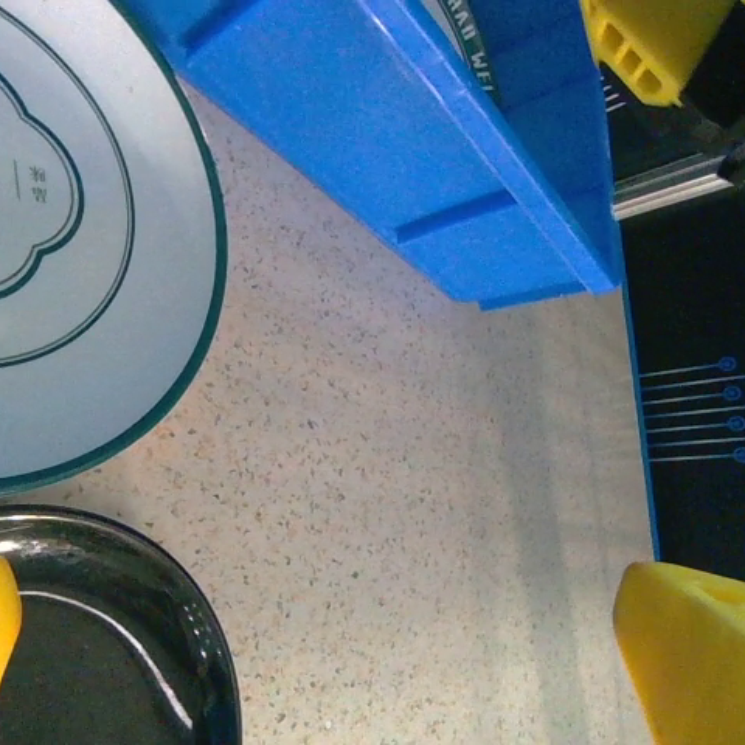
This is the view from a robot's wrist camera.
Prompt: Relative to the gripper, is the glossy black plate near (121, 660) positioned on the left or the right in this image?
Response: left

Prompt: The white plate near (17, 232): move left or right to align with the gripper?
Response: right

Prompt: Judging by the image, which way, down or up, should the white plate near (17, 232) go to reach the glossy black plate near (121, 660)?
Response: down

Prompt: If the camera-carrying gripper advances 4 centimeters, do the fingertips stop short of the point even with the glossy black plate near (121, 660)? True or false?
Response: True

